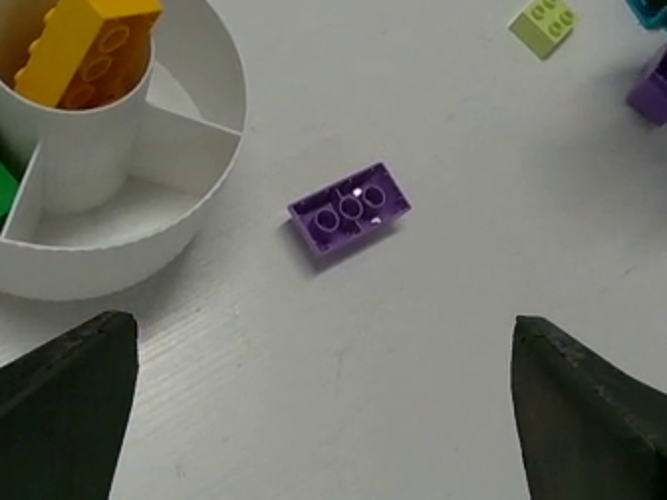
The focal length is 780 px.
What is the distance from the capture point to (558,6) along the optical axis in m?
0.531

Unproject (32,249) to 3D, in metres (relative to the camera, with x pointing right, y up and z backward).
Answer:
(-0.110, 0.000, -0.288)

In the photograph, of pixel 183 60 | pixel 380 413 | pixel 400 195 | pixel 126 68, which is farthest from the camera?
pixel 400 195

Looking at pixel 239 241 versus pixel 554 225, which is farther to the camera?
pixel 554 225

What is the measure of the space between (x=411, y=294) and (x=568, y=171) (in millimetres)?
151

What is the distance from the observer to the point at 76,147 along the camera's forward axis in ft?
0.999

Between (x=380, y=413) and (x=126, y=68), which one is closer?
(x=126, y=68)

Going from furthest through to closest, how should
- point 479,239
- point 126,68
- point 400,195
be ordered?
1. point 479,239
2. point 400,195
3. point 126,68

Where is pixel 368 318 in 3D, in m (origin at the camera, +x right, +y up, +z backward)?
(0.019, -0.037, -0.421)

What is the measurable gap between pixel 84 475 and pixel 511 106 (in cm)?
43.6

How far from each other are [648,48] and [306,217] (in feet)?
1.060

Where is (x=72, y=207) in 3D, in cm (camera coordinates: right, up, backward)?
(-11.9, 2.0, -35.7)

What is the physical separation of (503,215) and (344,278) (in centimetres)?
11.6

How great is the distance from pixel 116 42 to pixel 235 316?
158 mm

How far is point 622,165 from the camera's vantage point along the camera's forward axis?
523mm

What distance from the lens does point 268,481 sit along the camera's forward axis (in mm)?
374

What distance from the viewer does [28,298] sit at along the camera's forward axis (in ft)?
1.201

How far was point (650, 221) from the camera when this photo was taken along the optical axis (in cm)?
51.3

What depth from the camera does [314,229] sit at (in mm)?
407

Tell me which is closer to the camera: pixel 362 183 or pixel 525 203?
pixel 362 183

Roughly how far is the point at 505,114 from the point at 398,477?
9.61 inches

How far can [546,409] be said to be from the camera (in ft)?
0.397

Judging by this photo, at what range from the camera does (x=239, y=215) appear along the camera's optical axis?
0.418 m
